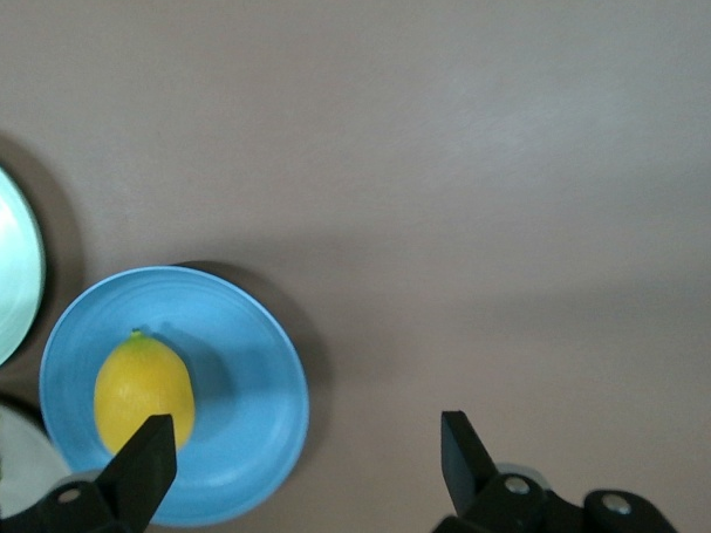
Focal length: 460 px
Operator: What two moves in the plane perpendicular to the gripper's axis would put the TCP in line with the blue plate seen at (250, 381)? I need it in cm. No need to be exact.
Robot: It's 5cm left and 5cm down.
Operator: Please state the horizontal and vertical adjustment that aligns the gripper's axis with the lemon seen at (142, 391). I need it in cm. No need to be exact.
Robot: It's 12cm left and 4cm down.
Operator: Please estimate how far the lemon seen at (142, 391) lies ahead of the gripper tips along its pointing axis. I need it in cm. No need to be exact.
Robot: I'd say 13cm.
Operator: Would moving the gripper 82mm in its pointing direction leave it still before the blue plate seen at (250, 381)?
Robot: Yes
